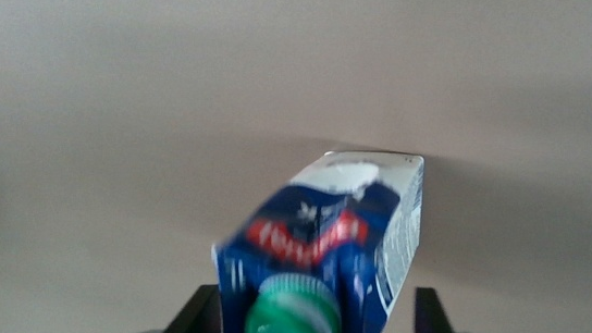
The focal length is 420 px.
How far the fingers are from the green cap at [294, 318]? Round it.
4 centimetres
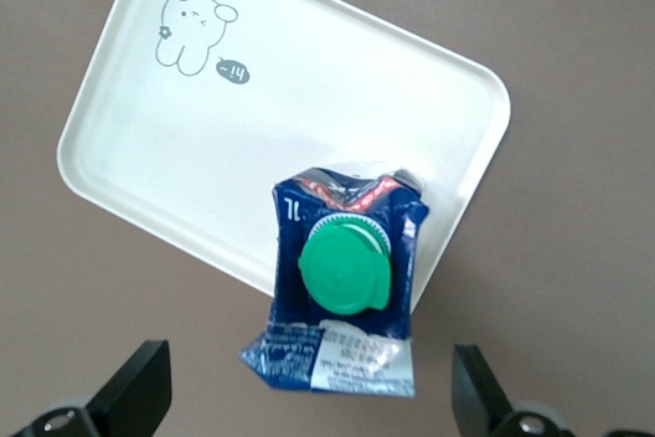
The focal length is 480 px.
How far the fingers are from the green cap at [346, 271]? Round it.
5 centimetres
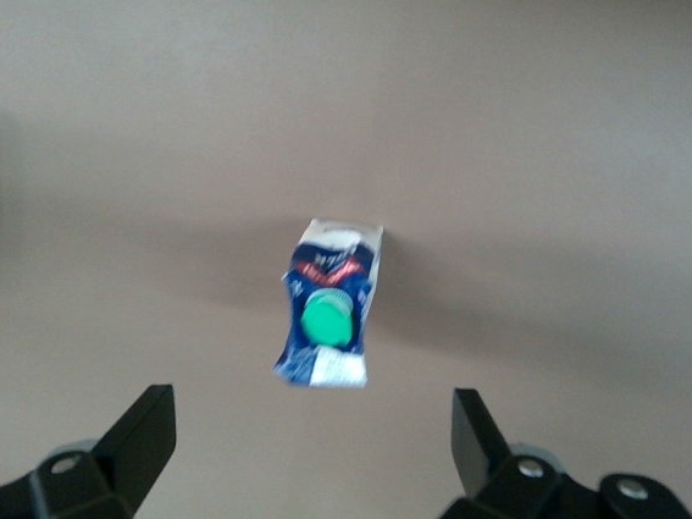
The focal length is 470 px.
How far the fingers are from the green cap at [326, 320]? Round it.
13 centimetres
